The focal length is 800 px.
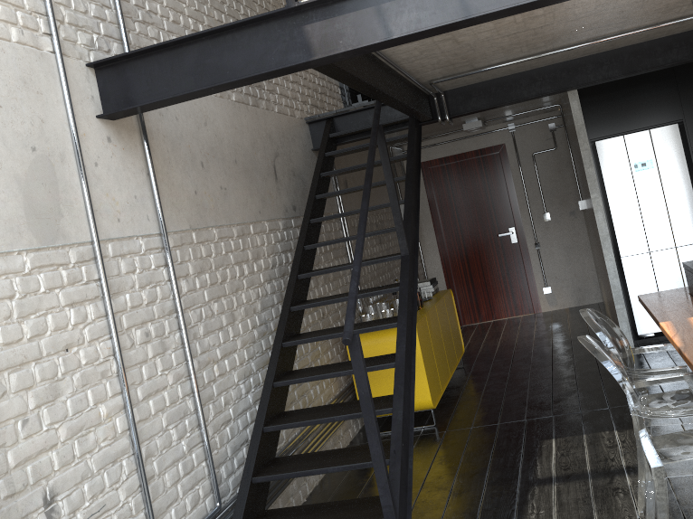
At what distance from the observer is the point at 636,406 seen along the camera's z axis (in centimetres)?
305

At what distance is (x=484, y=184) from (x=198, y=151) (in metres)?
6.53

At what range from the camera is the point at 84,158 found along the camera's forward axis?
10.8ft

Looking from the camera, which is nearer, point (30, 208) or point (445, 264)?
point (30, 208)

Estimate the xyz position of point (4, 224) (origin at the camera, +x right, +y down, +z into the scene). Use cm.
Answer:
(-117, -12, 275)

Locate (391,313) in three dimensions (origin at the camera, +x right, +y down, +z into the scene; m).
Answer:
(0.34, 0.40, 6.12)

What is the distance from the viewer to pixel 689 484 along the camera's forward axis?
3984mm

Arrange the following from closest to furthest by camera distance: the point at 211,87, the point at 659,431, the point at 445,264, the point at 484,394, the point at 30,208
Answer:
the point at 30,208
the point at 211,87
the point at 659,431
the point at 484,394
the point at 445,264

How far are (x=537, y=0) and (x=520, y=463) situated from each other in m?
2.88

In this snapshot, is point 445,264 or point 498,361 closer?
point 498,361

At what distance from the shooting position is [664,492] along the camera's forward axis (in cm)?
303

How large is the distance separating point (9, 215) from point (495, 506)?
2.81 m

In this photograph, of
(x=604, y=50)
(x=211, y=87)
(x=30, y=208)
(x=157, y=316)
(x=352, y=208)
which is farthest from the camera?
(x=352, y=208)

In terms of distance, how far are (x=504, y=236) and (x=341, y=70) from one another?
280 inches

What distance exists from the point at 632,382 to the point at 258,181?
2734mm

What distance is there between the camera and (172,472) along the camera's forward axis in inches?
140

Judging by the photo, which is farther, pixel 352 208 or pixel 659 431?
pixel 352 208

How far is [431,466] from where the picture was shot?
16.9 ft

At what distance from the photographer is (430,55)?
4.72m

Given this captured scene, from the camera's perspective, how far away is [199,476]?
377 cm

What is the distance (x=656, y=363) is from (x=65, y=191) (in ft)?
16.5

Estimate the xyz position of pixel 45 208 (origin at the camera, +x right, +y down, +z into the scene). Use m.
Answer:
(-1.12, -0.19, 2.99)

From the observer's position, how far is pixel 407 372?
414 cm
